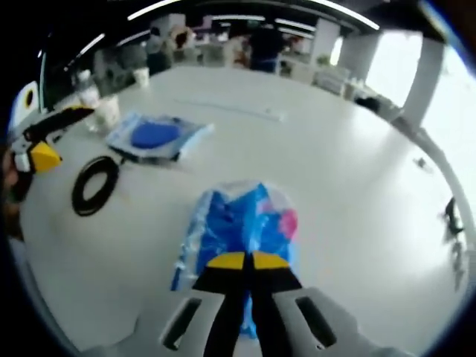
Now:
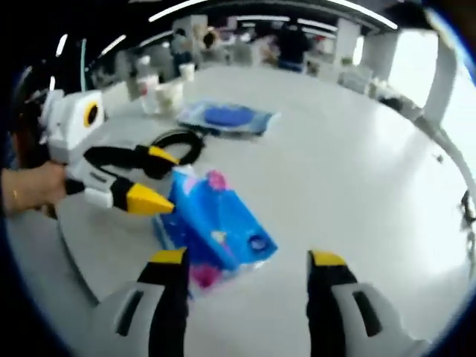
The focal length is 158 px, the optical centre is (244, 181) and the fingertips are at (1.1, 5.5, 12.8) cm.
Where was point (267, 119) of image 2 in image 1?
[189, 136]
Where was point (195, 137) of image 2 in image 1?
[113, 166]
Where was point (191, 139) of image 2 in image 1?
[109, 168]
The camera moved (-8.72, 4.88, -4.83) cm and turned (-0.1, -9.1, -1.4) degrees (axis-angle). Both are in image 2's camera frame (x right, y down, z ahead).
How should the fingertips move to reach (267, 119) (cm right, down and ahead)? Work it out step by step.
In image 1: (189, 136)
Lens distortion: too large to triangulate
Depth by eye ≈ 29.1 cm
Right of the camera ≈ 4.4 cm
Down from the camera ≈ -12.1 cm
Offset = (right, down, depth) - fingertips = (4.4, -12.1, 29.1) - (1.1, 5.5, 12.8) = (3.3, -17.6, 16.3) cm
If I closed now, would that point be between the fingertips? no
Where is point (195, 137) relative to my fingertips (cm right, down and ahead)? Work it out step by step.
In image 1: (113, 166)
Lens distortion: too large to triangulate
Depth by eye ≈ 25.9 cm
Right of the camera ≈ -8.7 cm
Down from the camera ≈ -7.5 cm
Offset = (right, down, depth) - fingertips = (-8.7, -7.5, 25.9) - (1.1, 5.5, 12.8) = (-9.8, -13.0, 13.1) cm
If I closed now, would that point be between the fingertips? no
